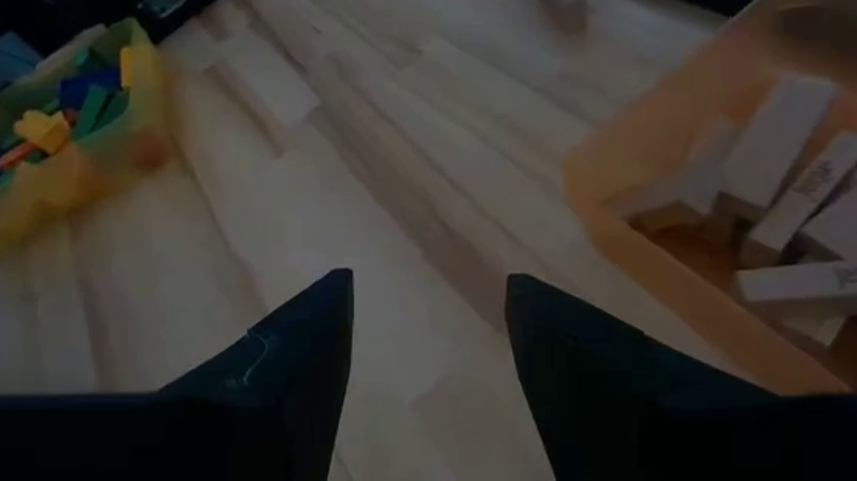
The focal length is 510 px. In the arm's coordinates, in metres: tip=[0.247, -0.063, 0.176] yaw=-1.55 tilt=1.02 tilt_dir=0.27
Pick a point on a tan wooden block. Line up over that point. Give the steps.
Tan wooden block: pixel (775, 137)
Where the gripper would land: (550, 443)
Offset right in the picture ≈ 0.133 m
Offset up in the picture ≈ 0.118 m
Picture right, in the arm's axes = (cos(yaw), sin(yaw)) = (cos(-1.55), sin(-1.55)) = (0.021, -1.000)
Picture up, in the arm's axes = (-sin(yaw), cos(yaw)) = (1.000, 0.021)
Move = offset right · picture right + offset up · picture up = 0.133 · (0.021, -1.000) + 0.118 · (1.000, 0.021) = (0.121, -0.131) m
New position = tip + move = (0.247, -0.063) + (0.121, -0.131) = (0.368, -0.194) m
Length of the move = √(0.121² + (-0.131)²) = 0.178 m
Lined up before the move (within 0.02 m)? 0.178 ≥ 0.02, so no
